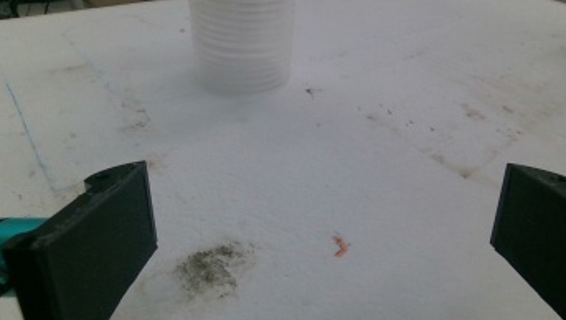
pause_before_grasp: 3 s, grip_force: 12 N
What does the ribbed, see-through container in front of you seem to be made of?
Translucent plastic
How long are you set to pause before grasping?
You are set to pause for 3 s before grasping.
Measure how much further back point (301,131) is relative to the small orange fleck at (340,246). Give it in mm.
67 millimeters, approximately.
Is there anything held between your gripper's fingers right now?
No, your gripper's fingers are open with nothing held between them.
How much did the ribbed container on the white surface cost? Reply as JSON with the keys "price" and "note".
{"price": null, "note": "I can't tell the price from the photo."}
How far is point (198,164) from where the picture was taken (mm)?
191 millimeters, roughly.
